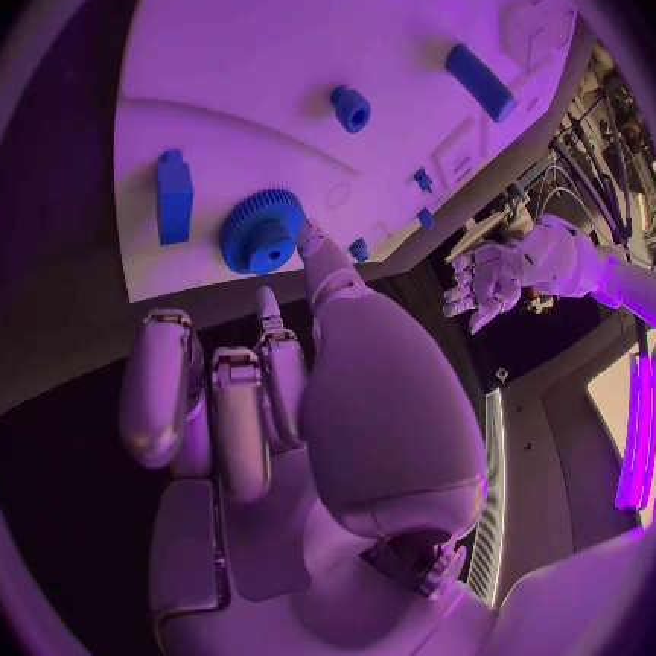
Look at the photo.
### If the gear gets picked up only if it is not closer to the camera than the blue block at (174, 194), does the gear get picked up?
yes

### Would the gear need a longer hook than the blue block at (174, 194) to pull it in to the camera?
yes

